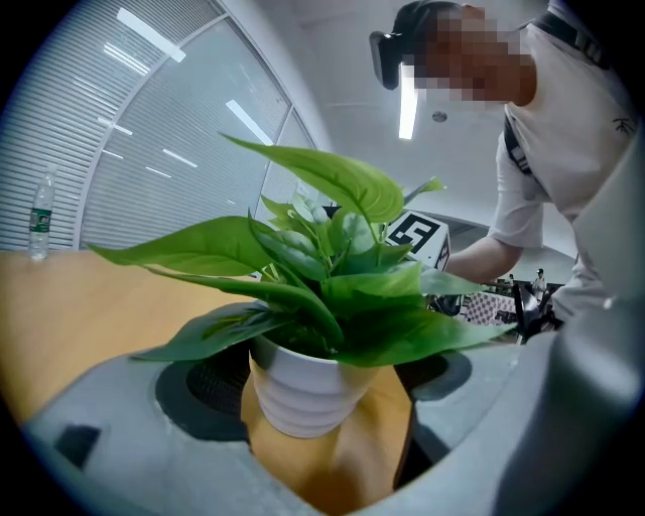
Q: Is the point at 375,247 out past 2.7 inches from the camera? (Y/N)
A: Y
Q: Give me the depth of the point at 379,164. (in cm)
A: Around 299.1 centimetres.
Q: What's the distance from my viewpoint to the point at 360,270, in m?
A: That's 0.107 metres.
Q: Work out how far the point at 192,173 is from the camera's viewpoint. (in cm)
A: Estimated at 64.1 centimetres.
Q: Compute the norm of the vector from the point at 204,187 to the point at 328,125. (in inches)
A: approx 96.9 inches
